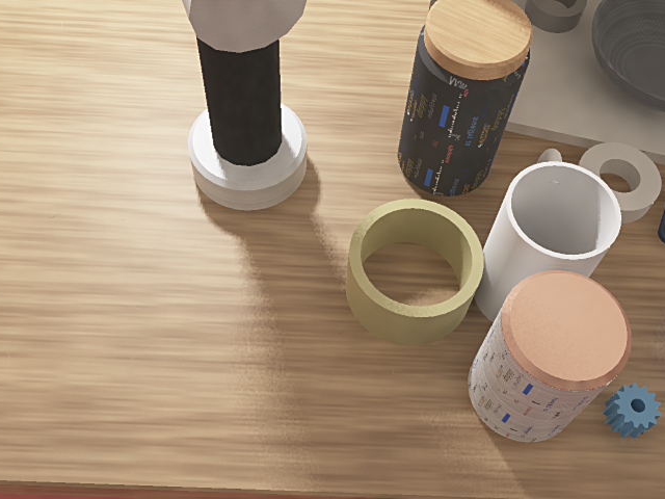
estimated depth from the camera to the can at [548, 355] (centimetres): 42.7
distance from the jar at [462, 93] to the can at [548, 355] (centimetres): 17.8
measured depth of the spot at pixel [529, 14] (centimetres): 68.6
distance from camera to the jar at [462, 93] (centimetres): 49.9
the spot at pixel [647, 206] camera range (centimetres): 58.9
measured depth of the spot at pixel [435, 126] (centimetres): 53.7
